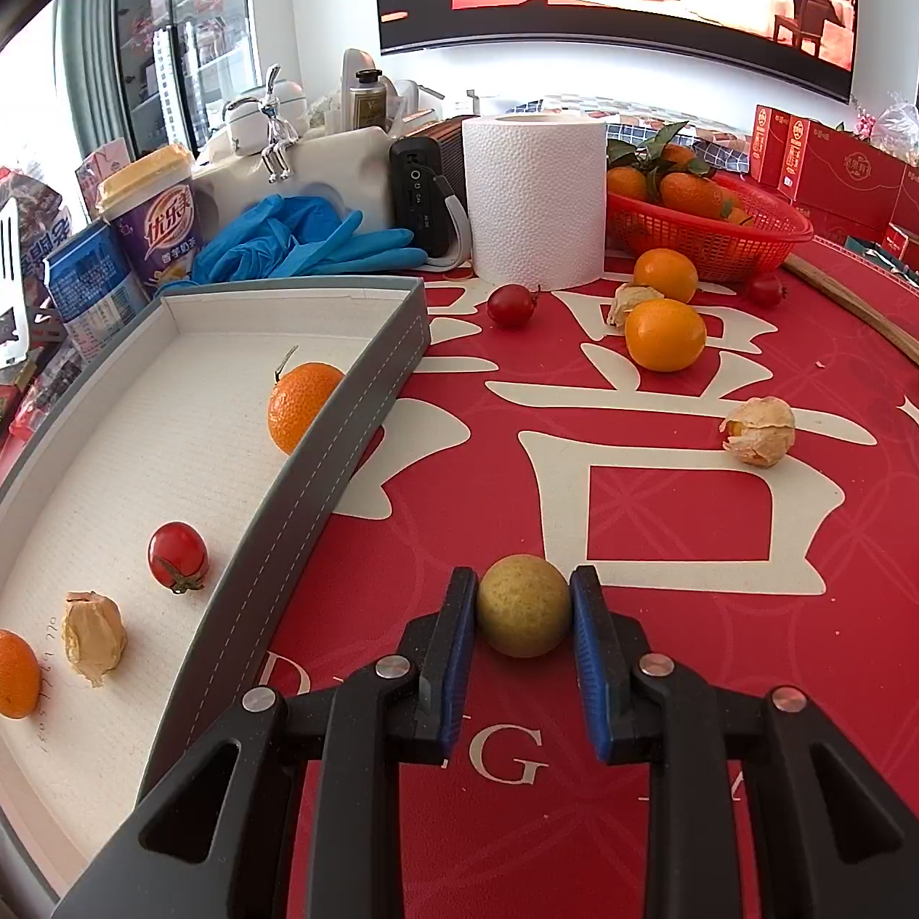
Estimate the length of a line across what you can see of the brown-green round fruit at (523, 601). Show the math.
Physical span: about 2.7 cm
Endpoints: (523, 554), (523, 657)
Apparent span = 657 - 554 = 103 px
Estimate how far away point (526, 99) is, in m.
1.29
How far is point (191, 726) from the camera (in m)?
0.08
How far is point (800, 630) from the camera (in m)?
0.12
